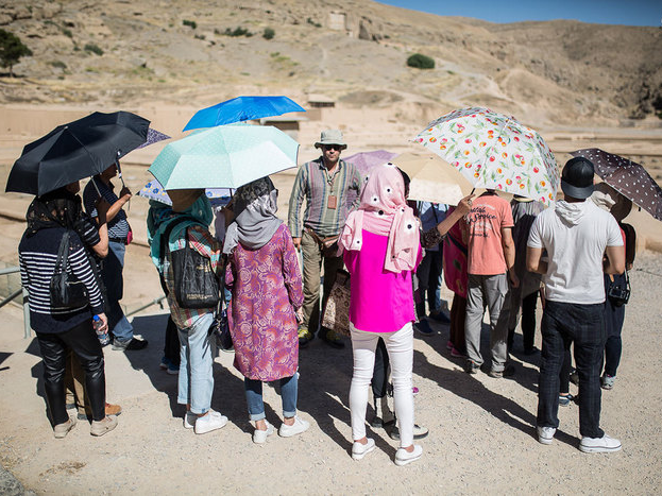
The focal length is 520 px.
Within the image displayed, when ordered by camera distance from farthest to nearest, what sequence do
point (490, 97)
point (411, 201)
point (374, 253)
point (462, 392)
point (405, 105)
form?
point (490, 97)
point (405, 105)
point (411, 201)
point (462, 392)
point (374, 253)

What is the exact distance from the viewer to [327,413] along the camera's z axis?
4.06 m

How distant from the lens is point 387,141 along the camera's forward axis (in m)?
31.0

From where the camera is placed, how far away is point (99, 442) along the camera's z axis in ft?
11.9

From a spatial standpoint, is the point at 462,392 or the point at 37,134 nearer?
the point at 462,392

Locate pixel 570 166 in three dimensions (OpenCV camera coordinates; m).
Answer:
(1.56, -0.54, 3.38)

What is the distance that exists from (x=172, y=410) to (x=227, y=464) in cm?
87

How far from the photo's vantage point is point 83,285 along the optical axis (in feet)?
10.7

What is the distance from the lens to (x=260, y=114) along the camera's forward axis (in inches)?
179

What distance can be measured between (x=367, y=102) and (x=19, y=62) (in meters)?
31.0

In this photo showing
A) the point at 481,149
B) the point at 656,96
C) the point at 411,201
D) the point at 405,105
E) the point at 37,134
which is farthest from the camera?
the point at 656,96

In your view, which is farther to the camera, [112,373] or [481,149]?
[112,373]

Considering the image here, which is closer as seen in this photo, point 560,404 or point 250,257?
point 250,257

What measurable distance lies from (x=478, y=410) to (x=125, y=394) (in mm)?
2851

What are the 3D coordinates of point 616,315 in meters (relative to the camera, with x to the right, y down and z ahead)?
(2.31, 0.55, 4.16)

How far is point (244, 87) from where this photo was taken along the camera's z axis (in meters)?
43.5

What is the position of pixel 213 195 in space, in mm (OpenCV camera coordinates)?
(-1082, -478, 4810)

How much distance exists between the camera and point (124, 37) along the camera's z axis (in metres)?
62.6

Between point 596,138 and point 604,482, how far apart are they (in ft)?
121

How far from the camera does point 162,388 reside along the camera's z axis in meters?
4.39

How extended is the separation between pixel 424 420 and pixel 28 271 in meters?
2.93

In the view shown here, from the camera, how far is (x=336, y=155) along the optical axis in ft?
16.1

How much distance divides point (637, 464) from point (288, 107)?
3.96 m
